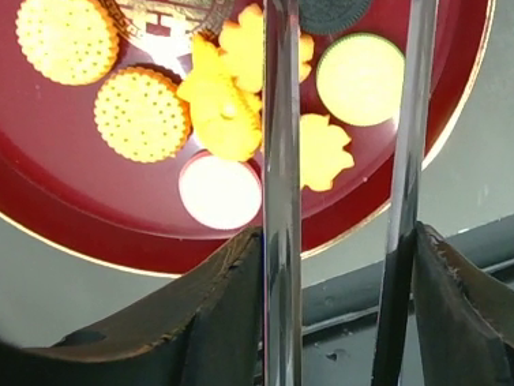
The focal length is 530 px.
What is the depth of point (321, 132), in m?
0.26
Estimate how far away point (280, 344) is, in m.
0.14
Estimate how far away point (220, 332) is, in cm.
9.3
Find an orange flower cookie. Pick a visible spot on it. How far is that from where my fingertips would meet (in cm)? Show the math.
Where the fingertips would meet: pixel (337, 237), depth: about 14.9 cm
Orange flower cookie: pixel (325, 160), depth: about 26.4 cm
Forward = object depth - fingertip depth = 26.4 - 14.9 = 11.5 cm
Right of the fingertips: about -0.5 cm
Down from the fingertips: about -2.3 cm
Distance = sqrt(forward^2 + right^2 + down^2) = sqrt(11.5^2 + (-0.5)^2 + (-2.3)^2) = 11.7 cm
